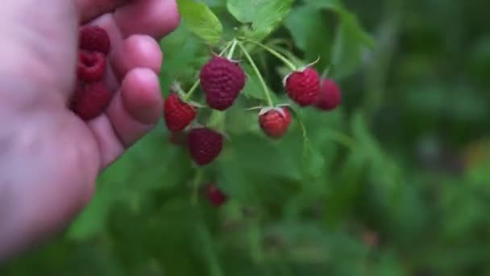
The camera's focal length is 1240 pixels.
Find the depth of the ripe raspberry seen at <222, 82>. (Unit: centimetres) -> Roughly 47 cm.
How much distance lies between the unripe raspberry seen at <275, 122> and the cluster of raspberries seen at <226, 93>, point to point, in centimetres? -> About 3 cm.
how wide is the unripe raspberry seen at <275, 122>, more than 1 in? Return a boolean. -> False
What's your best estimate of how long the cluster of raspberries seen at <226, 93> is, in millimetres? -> I'd say 70 mm.
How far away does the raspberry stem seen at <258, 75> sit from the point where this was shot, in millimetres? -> It's 494 mm away.
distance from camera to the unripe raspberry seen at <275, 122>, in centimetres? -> Maybe 50 cm.
